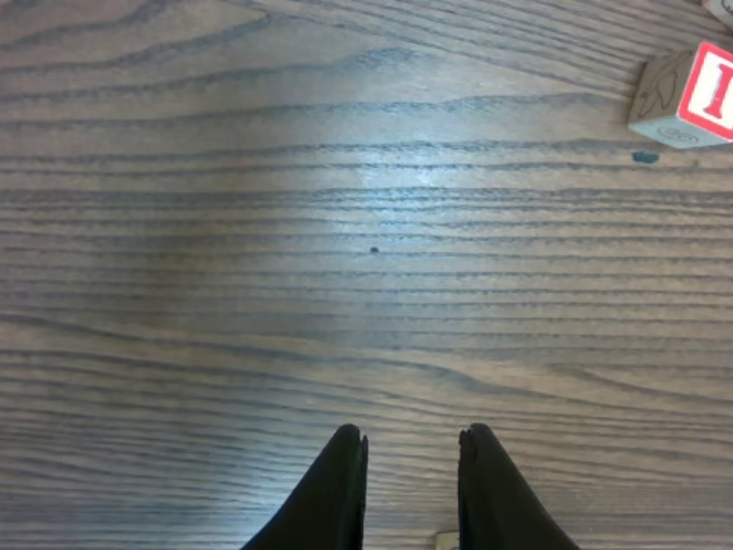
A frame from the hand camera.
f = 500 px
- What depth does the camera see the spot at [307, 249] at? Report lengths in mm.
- 197 millimetres
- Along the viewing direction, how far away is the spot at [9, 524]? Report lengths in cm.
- 19.7 centimetres
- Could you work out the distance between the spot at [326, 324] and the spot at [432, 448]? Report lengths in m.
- 0.074 metres
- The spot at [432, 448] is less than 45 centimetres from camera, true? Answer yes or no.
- Yes
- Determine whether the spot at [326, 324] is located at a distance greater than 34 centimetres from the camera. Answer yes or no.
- No
